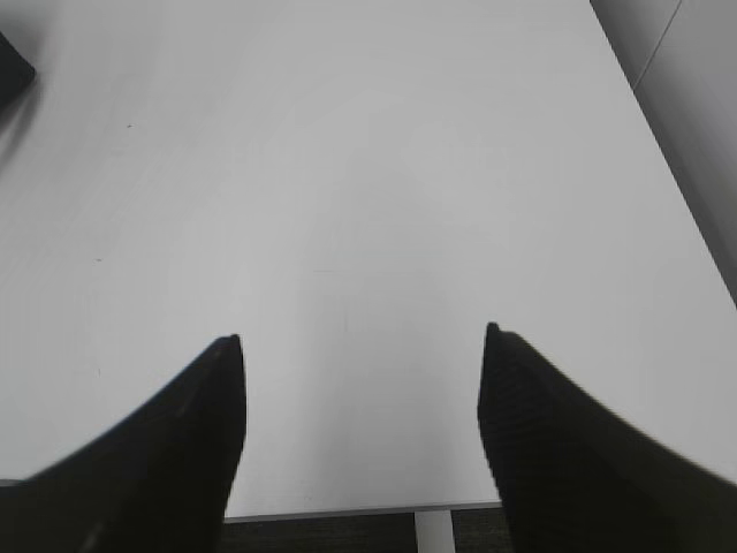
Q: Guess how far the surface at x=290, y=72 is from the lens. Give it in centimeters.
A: ~50.2 cm.
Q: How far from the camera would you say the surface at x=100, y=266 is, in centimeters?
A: ~38.3 cm.
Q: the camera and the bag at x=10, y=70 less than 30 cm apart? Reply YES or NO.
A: NO.
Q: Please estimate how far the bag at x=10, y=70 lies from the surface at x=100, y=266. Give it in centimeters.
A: ~20.3 cm.
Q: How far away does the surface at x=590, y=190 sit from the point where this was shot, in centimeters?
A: ~44.0 cm.
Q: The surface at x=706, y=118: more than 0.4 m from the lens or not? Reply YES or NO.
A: YES.
